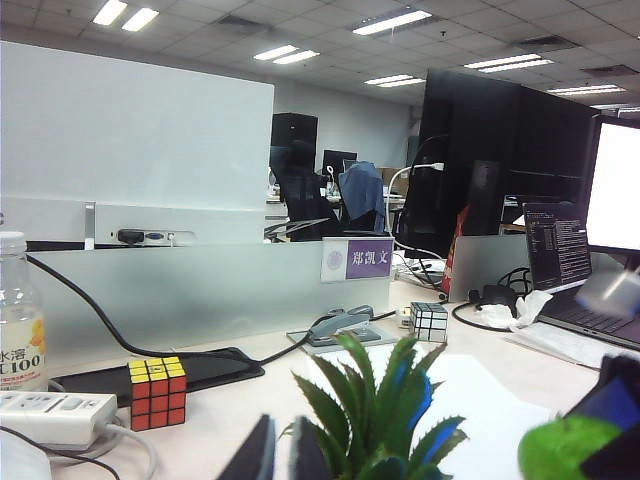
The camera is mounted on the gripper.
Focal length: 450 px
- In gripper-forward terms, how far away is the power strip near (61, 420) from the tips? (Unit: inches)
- 9.1 inches
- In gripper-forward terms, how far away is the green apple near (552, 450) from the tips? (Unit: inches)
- 5.5 inches
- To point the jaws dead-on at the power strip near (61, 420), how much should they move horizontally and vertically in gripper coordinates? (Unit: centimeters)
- 24.8 centimeters to the left, 28.2 centimeters down
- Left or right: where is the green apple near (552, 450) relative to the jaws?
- right
